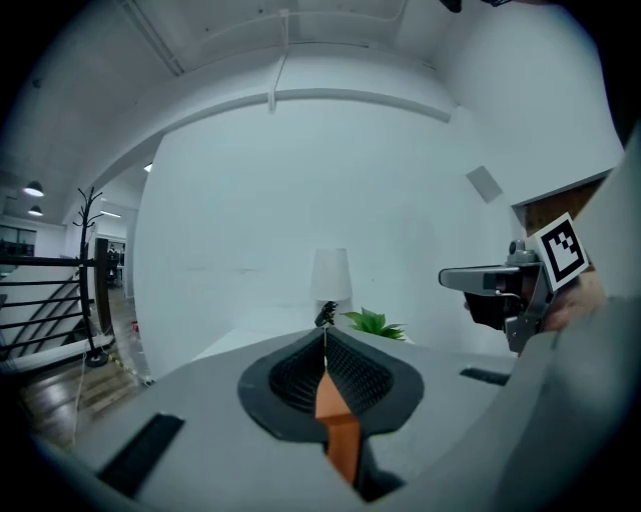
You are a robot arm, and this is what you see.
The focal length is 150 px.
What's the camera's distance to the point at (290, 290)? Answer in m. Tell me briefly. The point at (290, 290) sits about 0.649 m away.
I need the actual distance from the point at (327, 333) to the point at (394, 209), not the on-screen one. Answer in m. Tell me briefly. roughly 0.713 m
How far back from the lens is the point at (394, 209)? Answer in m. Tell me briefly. It's 0.666 m away.
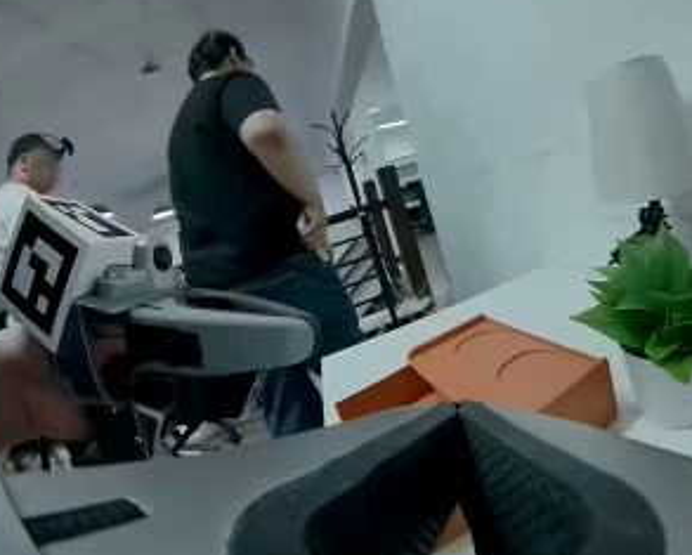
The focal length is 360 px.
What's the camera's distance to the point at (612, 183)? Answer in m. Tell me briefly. The point at (612, 183) sits about 0.352 m away.
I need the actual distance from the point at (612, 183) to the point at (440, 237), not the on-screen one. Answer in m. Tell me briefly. roughly 1.386 m
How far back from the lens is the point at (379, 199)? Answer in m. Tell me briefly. It's 2.989 m away.
